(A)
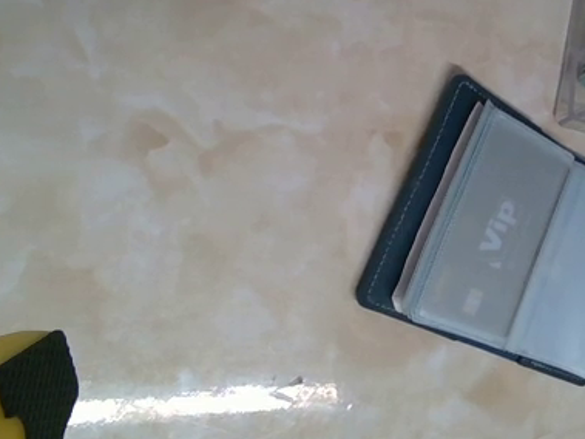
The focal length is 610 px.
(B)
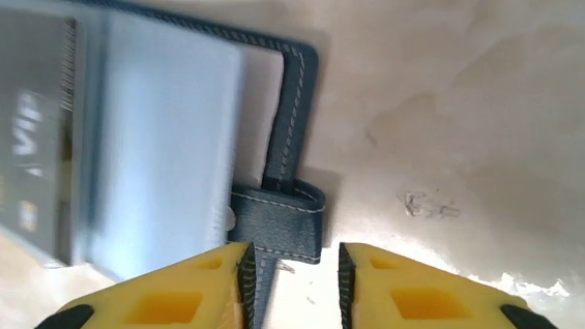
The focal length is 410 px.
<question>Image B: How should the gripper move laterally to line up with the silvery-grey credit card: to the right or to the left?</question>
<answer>left</answer>
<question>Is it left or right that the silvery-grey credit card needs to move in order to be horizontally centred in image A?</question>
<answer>left</answer>
